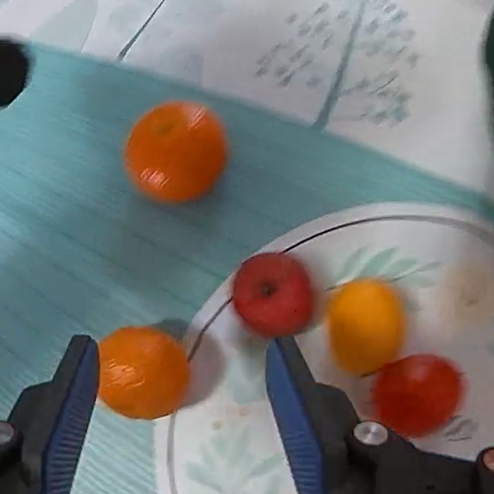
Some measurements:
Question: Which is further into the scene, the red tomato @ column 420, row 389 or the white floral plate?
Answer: white floral plate

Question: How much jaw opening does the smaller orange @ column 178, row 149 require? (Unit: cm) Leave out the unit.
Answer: 4.5

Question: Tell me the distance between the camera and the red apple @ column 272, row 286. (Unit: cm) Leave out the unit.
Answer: 16.2

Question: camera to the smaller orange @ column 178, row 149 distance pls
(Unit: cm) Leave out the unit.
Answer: 18.6

